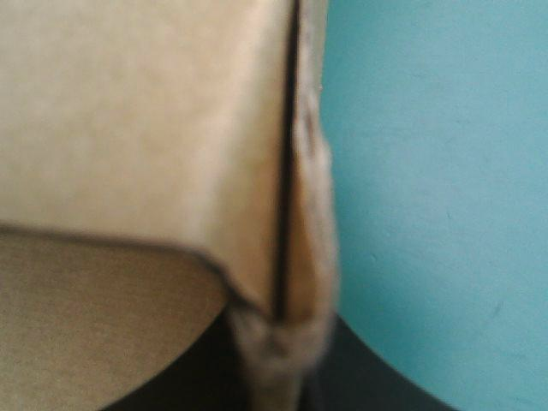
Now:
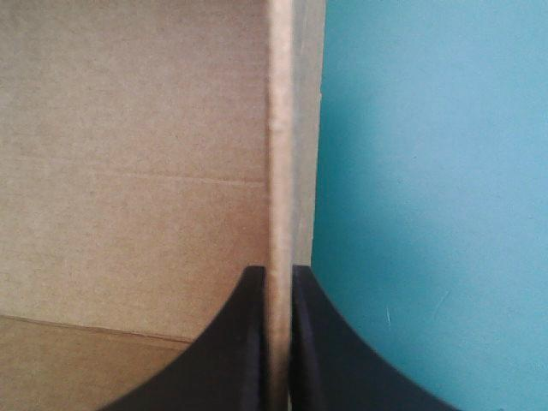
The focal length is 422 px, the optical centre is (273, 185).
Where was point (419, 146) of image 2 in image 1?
[478, 42]
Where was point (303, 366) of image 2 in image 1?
on the gripper
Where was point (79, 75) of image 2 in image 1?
out of view
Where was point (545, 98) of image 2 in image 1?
out of view
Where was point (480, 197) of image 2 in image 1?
[543, 88]
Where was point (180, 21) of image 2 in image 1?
out of view
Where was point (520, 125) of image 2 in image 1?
out of view
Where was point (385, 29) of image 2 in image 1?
out of view
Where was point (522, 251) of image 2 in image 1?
out of view
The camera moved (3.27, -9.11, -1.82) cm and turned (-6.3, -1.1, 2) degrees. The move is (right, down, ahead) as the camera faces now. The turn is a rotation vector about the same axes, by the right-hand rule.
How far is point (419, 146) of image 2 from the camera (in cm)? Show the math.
Match in image 1: (478, 42)
Lens distortion: small
With the camera's turn undone = (478, 42) rotated by (6.3, 1.1, -2) degrees = (492, -21)
Shift in y = -21 - 146 = -167 px
Pixels from centre = -21 - 185 = -206 px
Depth = (focal length * move down - pixels from centre * move ahead) / shift = (422 * (-9.11) - (-206) * (-1.82)) / (-167) = (-3844.42 - 374.92) / (-167) = -4219.34 / (-167) = 25.3 cm
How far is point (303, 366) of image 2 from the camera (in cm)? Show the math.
Match in image 1: it moves with the camera, so can't triangulate
Estimated depth ~ 7.6 cm
